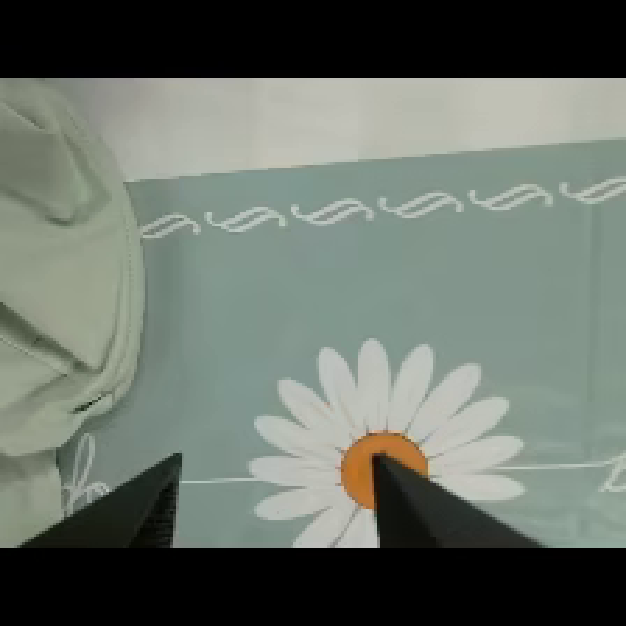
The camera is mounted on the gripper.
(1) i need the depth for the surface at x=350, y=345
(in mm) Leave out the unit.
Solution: 275
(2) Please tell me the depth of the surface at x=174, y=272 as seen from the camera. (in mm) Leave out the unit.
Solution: 270
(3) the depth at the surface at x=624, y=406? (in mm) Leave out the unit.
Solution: 273
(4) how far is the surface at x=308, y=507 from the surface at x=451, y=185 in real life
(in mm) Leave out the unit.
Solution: 153
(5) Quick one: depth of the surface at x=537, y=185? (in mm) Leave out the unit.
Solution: 255
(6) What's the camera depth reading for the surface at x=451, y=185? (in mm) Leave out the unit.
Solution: 256
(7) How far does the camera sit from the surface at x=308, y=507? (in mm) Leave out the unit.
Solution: 293
